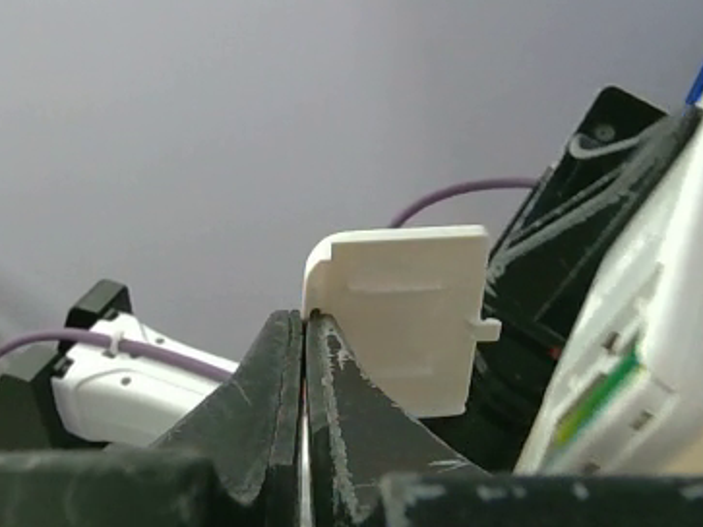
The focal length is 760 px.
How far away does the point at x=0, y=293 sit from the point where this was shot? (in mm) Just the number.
778
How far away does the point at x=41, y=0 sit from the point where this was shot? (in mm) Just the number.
672
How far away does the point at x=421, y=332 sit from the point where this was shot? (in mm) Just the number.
153
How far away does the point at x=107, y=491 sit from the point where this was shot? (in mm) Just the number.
33
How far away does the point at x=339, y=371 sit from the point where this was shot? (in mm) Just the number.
109
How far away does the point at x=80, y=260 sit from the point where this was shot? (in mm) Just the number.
757
